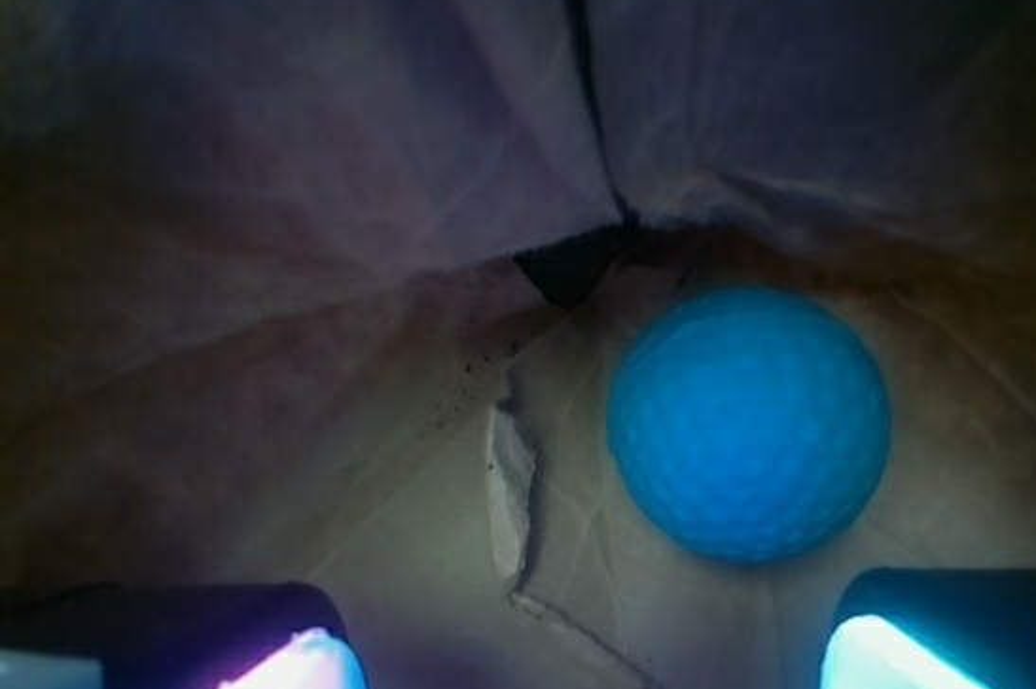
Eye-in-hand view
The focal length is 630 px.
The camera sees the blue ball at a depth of 3 inches.
